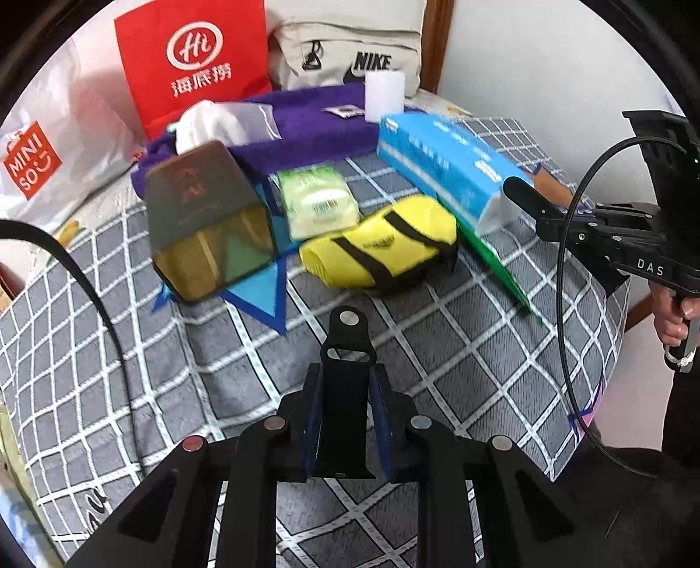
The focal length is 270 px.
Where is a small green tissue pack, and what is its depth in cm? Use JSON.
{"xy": [317, 202], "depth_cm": 18.1}
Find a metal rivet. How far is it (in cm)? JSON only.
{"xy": [349, 318], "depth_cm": 13.9}
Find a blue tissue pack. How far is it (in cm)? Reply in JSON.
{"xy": [442, 165], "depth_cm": 20.3}
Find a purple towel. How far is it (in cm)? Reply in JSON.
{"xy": [314, 122], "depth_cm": 31.5}
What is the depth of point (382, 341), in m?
0.168
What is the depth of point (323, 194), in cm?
18.5
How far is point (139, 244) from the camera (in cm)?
19.2
